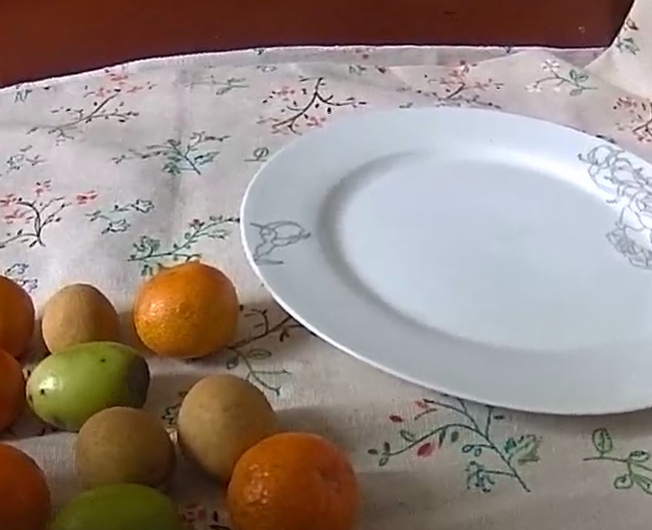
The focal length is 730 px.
### Would pixel [292, 47] be more than 0.2m from the camera in this shot? Write 1 for yes and 0 for no.
1

### From pixel [108, 343], how far is pixel [223, 15] (m)? Tell me briefly.
Best guess: 0.281m.

### How far is pixel [517, 48] from me, looking through this camera (m)? Tell me briefly.
Looks like 0.451m.

### depth of pixel [108, 343]
I need it in m. Answer in a sentence.
Pixel [108, 343] sits about 0.219m away.

### Is pixel [414, 12] nearer the camera than pixel [180, 217] is? Write 1 for yes and 0 for no.
0

